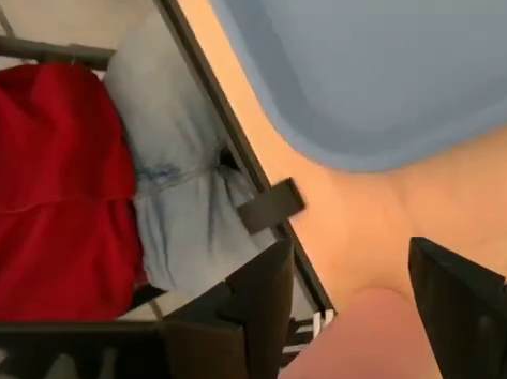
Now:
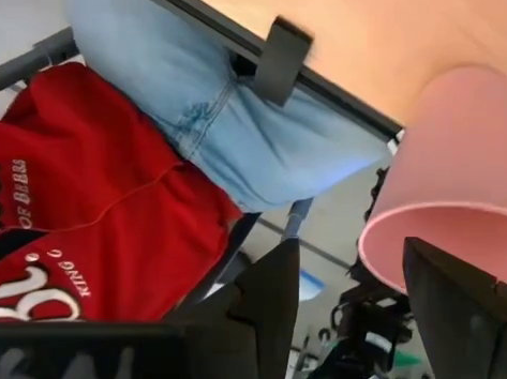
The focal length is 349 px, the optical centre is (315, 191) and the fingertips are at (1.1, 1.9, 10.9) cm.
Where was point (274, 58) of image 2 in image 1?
[268, 199]
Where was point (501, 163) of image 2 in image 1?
out of view
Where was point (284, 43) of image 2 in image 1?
[281, 195]
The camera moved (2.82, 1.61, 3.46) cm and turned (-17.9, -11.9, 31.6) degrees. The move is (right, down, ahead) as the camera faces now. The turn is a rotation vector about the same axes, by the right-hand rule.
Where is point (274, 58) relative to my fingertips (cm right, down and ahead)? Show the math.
Same point in image 1: (268, 199)
Lens distortion: small
Without the rotation = (268, 199) rotated by (17.9, 11.9, -31.6) degrees = (319, 97)
Disparity in x = 319 − 274 = 45 px
Pixels from centre = 319 − 315 = 4 px
Depth = (focal length × move right − pixels from centre × move ahead) / disparity = (349 × 2.82 − 4 × 3.46) / 45 = (984.18 − 13.84) / 45 = 970.34 / 45 = 21.6 cm
Right of the camera = (x − centre x) × depth / focal length = (274 − 315) × 21.6 / 349 = -2.5 cm
Down from the camera = (y − centre y) × depth / focal length = (58 − 191) × 21.6 / 349 = -8.2 cm
From the fingertips = (right, down, depth) − fingertips = (-2.5, -8.2, 21.6) − (1.1, 1.9, 10.9) = (-3.6, -10.1, 10.7) cm
Would the fingertips close on that exact spot? no
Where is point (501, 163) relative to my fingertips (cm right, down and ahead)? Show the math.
Same point in image 1: out of view, so can't triangulate
Depth by eye ≈ 13.3 cm
Right of the camera = (x − centre x) × depth / focal length = (501 − 315) × 13.3 / 349 = 7.1 cm
Down from the camera = (y − centre y) × depth / focal length = (163 − 191) × 13.3 / 349 = -1.1 cm
From the fingertips = (right, down, depth) − fingertips = (7.1, -1.1, 13.3) − (1.1, 1.9, 10.9) = (6.0, -3.0, 2.4) cm
Would the fingertips close on that exact spot? no
